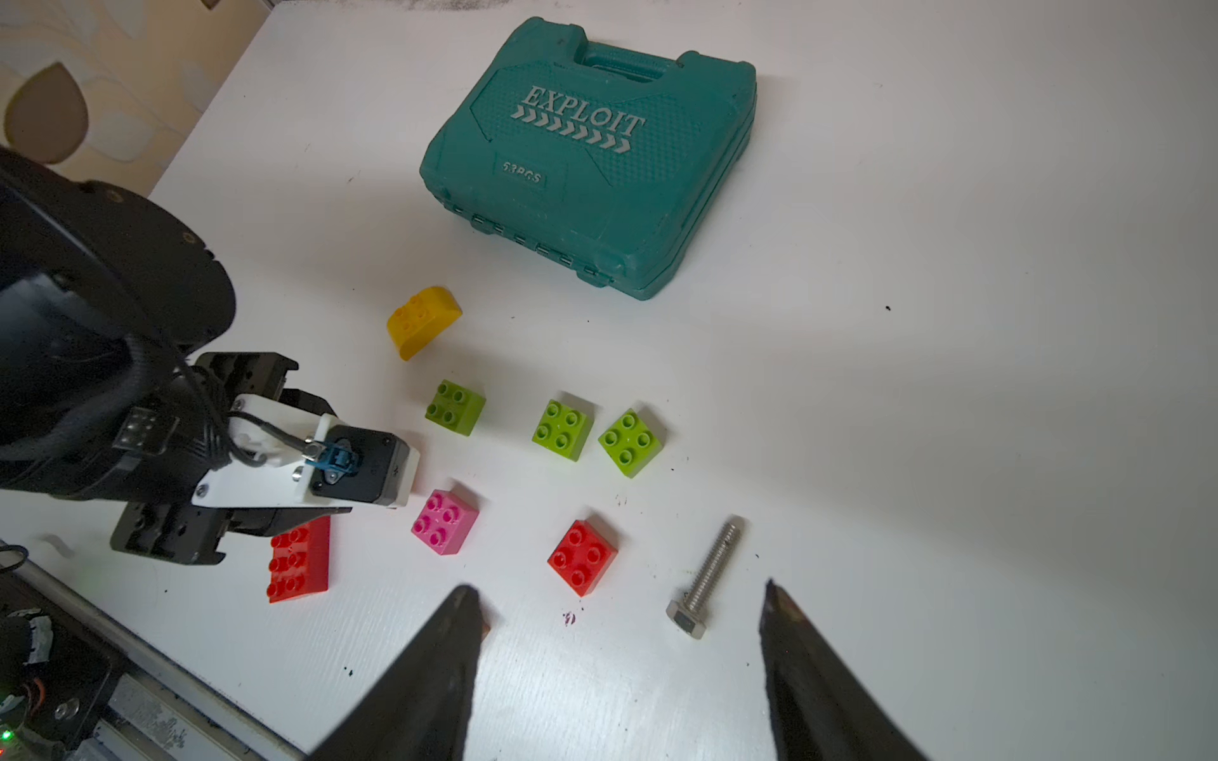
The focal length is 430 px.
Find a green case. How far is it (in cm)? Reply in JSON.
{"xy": [581, 156], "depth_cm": 33.5}
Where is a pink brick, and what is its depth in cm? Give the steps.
Position in the image: (446, 519)
Opposite edges: (422, 510), (465, 535)
Span in pixels = sqrt((465 - 422)**2 + (535 - 510)**2) = 50 px
Real span ~ 3.8 cm
Distance = focal length * real span / span in pixels = 430 * 3.8 / 50 = 32.7 cm
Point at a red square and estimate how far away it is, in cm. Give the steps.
Position in the image: (581, 559)
Opposite edges: (563, 578), (600, 536)
Span in pixels = sqrt((600 - 563)**2 + (578 - 536)**2) = 56 px
Real span ~ 3.5 cm
Distance = focal length * real span / span in pixels = 430 * 3.5 / 56 = 26.9 cm
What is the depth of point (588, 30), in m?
0.463
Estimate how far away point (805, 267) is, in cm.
32.4
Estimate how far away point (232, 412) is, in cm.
21.1
